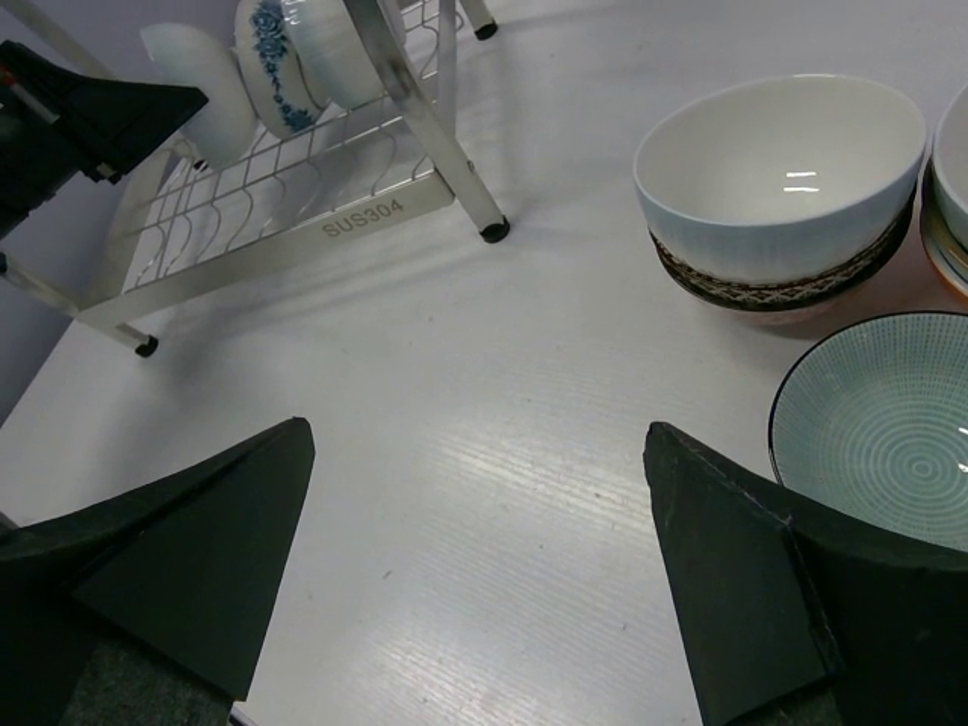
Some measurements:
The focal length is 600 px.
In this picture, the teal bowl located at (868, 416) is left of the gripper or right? right
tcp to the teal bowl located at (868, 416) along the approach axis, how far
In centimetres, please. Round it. 7cm
